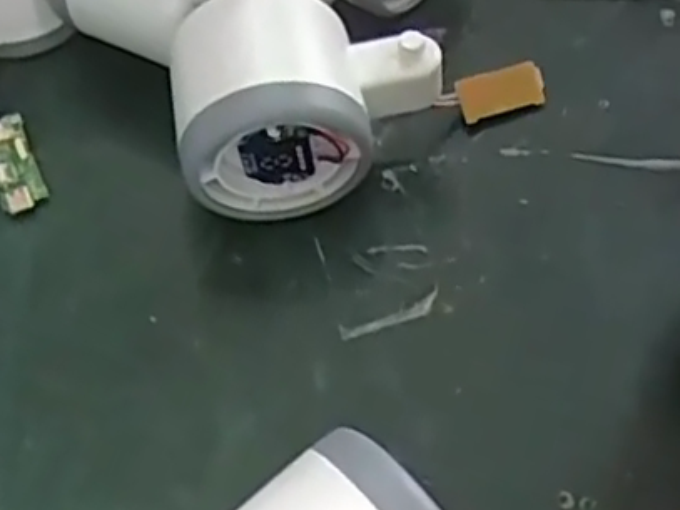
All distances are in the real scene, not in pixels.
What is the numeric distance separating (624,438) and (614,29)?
0.159 m

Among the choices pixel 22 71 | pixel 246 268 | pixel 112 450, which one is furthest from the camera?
pixel 22 71

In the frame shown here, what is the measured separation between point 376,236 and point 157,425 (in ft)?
0.297

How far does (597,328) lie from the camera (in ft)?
0.977

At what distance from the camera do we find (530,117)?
0.333 metres

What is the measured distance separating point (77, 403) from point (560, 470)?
0.142 m

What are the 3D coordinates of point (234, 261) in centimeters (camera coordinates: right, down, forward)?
(-3.4, 0.2, 31.2)

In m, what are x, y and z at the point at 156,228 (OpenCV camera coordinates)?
(-0.060, -0.009, 0.318)

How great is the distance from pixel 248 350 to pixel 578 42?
6.67 inches

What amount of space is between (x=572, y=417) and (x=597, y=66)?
5.33 inches

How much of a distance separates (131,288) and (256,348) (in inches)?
1.81

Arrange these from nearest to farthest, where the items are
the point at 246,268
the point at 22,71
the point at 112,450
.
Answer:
the point at 112,450 → the point at 246,268 → the point at 22,71

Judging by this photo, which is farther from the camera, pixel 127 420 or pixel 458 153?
pixel 458 153

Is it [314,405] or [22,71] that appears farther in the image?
[22,71]

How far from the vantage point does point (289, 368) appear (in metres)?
0.294

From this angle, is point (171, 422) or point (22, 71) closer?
point (171, 422)

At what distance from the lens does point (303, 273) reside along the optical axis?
0.309 meters

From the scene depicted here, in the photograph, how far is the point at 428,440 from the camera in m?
0.282

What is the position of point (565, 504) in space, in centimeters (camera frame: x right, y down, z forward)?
(6.4, 7.0, 27.1)

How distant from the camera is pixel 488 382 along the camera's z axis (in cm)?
28.9

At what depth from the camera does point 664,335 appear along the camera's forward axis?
0.296 metres

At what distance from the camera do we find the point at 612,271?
0.309m

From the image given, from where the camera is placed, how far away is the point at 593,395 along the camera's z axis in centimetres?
28.8
